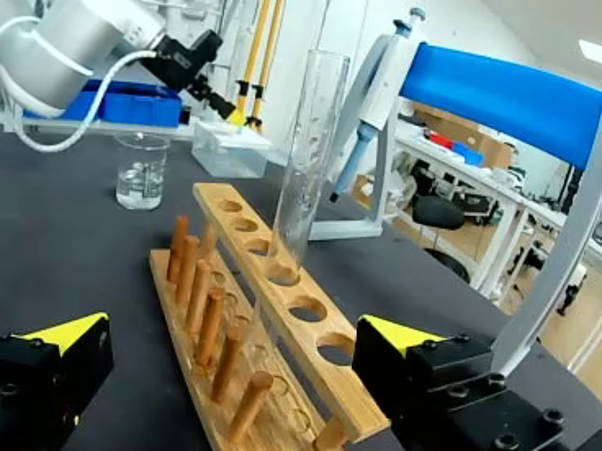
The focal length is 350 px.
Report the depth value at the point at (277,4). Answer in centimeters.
roughly 178.4 centimeters
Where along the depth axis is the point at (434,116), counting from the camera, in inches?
roughly 123.2 inches
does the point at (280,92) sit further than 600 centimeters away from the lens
no
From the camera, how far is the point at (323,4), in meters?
roughly 2.320 meters
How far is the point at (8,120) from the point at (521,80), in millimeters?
roughly 1961 millimeters
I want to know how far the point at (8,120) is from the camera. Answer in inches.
roughly 47.9 inches
